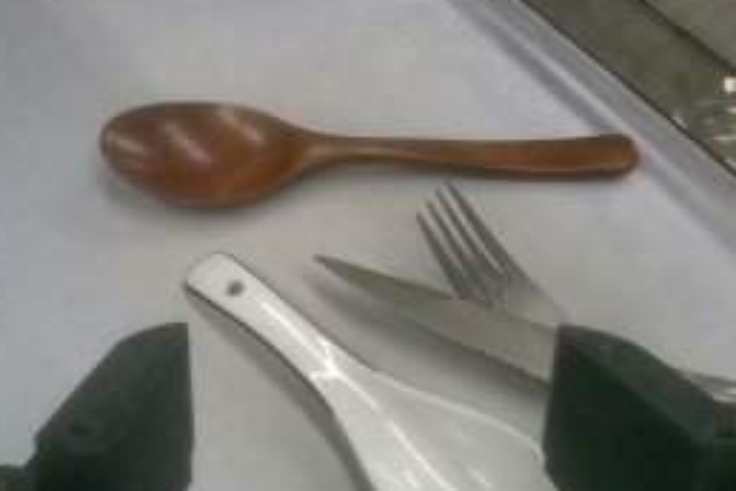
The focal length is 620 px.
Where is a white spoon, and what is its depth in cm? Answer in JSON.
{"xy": [455, 469], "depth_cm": 16.9}
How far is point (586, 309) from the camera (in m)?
0.200
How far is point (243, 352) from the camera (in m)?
0.194
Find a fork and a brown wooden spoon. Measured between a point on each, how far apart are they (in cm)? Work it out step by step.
Fork: at (492, 284), depth ≈ 20.0 cm
Brown wooden spoon: at (206, 155), depth ≈ 20.2 cm
Difference in the image plane ≈ 10.1 cm
Depth difference = 20.2 - 20.0 = 0.2 cm
Total distance = √(difference in the image plane² + depth difference²) = √(10.1² + 0.2²) = 10.1 cm
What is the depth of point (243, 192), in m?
0.204
